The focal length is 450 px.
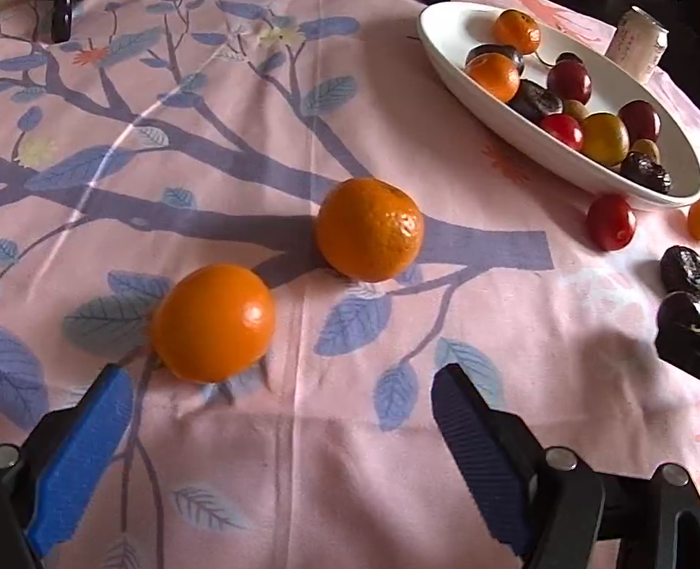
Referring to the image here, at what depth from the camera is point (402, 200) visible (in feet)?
0.532

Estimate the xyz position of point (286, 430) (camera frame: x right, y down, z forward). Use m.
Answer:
(-0.019, 0.047, 0.137)

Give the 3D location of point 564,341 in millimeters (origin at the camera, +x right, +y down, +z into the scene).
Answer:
(99, 27, 187)

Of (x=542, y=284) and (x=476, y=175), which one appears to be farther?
(x=476, y=175)

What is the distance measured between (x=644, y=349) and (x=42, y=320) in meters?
0.276

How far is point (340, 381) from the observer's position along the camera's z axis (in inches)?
6.04

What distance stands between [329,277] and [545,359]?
0.328 feet

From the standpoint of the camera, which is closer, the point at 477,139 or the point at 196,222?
the point at 196,222

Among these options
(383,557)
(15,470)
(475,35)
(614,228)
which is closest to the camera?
(15,470)

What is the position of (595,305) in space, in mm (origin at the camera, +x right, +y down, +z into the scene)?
(126, 13, 202)

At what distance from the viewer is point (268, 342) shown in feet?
0.469

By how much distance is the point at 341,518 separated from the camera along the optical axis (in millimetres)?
126

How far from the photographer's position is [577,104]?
0.265 metres

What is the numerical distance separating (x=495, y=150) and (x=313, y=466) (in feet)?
0.666

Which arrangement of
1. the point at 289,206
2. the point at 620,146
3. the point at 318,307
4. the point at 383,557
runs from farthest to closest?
the point at 620,146 > the point at 289,206 > the point at 318,307 > the point at 383,557

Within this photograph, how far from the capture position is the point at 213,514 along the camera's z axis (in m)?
0.117

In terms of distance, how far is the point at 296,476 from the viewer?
0.427 feet

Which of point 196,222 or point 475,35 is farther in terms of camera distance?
point 475,35

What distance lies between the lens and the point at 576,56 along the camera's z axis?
12.98 inches

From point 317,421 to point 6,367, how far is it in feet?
0.373

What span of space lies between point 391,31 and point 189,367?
0.307 m

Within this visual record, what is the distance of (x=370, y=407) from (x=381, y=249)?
0.180 feet

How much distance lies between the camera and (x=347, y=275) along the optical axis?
16.7 centimetres
